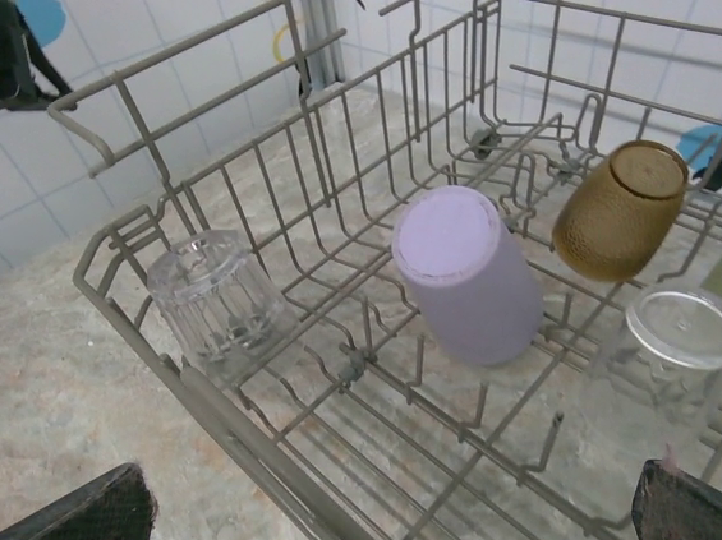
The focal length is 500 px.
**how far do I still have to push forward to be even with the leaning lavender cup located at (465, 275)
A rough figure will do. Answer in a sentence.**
The axial distance from the jaws to the leaning lavender cup located at (465, 275) is 7 inches.

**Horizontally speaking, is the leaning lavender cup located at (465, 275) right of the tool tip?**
yep

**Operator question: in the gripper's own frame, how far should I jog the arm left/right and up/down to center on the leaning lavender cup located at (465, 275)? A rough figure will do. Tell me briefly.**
You'd move 2 inches to the right and 1 inch down.

